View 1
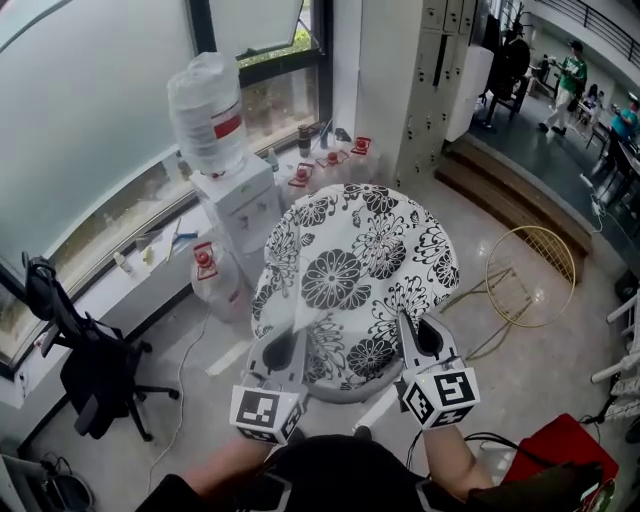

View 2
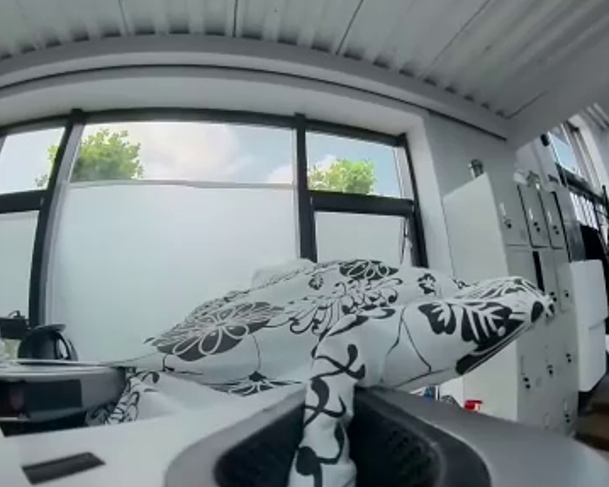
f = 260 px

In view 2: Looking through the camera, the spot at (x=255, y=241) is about 5.2 feet away.
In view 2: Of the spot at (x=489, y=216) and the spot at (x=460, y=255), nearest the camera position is the spot at (x=489, y=216).
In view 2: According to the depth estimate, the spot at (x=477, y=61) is 4.8 feet from the camera.
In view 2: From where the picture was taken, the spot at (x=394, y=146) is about 6.7 feet away.
